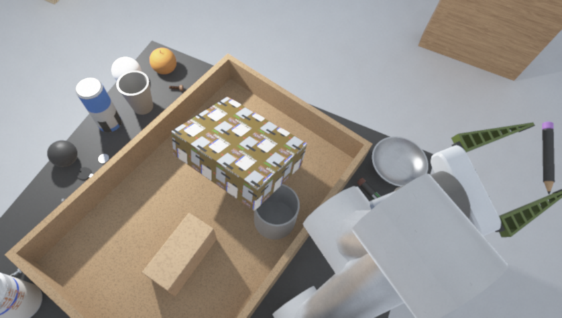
> From point (448, 61), how far is the cup at (135, 85)? I need it in cm. Format: JSON
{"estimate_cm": 160.1}
> From the box at (181, 254), how far is point (44, 253)? I need it in cm. Format: JSON
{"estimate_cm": 28.1}
> From the marker at (548, 155), how far is point (211, 291)? I need it in cm. Format: JSON
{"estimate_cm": 58.6}
> From the key at (84, 173), how far is point (33, 159)? I need it in cm. Format: JSON
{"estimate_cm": 91.7}
